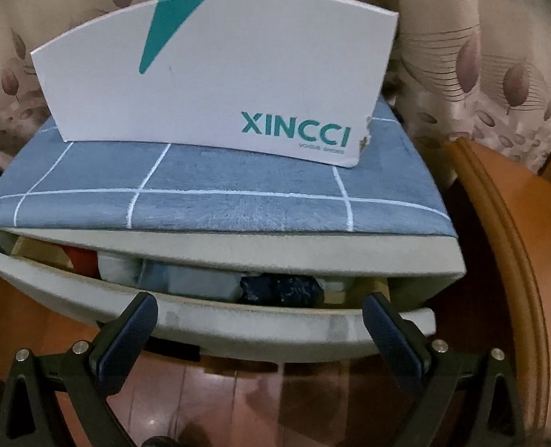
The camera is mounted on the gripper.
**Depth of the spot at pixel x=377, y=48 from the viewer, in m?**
about 0.09 meters

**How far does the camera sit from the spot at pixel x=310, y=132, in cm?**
about 15 centimeters

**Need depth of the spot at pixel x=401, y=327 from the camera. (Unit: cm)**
about 8 centimeters

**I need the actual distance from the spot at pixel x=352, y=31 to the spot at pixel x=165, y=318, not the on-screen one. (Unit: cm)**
about 18 centimeters

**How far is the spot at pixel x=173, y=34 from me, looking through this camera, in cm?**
about 10 centimeters

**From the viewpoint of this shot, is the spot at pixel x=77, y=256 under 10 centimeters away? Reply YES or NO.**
NO

